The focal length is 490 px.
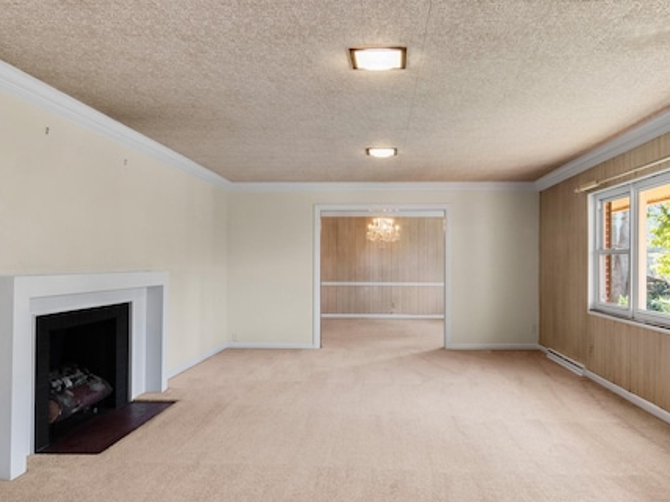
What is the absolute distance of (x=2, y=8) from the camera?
2.36m

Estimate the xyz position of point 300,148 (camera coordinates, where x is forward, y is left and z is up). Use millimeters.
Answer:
(4868, 314, 986)

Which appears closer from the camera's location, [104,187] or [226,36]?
[226,36]

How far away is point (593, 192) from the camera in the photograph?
4908mm

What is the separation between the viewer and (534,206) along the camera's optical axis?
6624mm

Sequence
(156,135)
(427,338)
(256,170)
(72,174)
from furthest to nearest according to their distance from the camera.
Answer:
(427,338) → (256,170) → (156,135) → (72,174)

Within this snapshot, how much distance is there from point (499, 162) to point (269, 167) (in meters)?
2.60

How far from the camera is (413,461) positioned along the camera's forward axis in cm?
288

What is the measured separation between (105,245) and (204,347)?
7.87 ft

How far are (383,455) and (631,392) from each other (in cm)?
248

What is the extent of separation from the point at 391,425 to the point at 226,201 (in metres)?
4.32

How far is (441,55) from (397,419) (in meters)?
2.56

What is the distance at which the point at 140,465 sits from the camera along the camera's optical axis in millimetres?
2981

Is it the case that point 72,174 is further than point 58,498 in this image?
Yes

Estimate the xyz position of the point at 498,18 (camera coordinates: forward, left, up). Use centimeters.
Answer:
(222, -74, 105)

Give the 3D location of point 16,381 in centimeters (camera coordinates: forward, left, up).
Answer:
(291, 177, -74)

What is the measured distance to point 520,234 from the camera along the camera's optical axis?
6.65 m

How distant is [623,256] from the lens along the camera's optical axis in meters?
4.41

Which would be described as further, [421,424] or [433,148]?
[433,148]

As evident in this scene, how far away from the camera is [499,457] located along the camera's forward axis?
2902mm

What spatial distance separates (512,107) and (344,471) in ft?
8.77

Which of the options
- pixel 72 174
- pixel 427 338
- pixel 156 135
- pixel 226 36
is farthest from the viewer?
pixel 427 338

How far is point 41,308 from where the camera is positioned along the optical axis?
3306 millimetres
